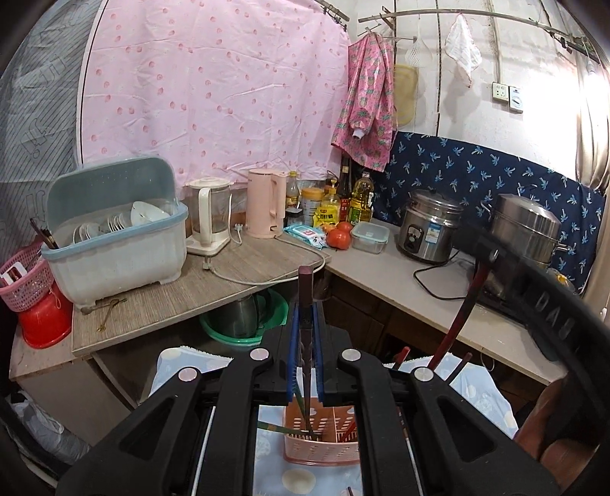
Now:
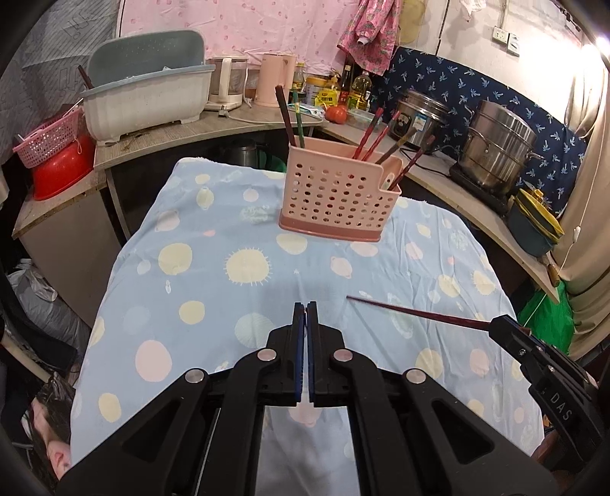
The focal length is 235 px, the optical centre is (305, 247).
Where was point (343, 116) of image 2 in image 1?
[347, 240]
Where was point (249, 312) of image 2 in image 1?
out of view
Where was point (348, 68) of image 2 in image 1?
[345, 169]
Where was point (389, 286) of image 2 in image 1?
out of view
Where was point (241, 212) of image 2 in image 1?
hidden
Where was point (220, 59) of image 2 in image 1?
[197, 189]
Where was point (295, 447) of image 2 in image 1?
out of view
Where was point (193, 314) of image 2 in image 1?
out of view
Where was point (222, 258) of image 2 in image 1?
out of view
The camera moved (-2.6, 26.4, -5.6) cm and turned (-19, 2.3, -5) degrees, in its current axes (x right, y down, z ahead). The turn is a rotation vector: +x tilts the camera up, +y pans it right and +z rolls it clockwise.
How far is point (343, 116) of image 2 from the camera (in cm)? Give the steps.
In image 1: (347, 240)
Lens distortion: too large to triangulate
Estimated depth ≈ 90.5 cm
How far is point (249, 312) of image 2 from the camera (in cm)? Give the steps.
In image 1: out of view, so can't triangulate
Estimated depth ≈ 27.3 cm
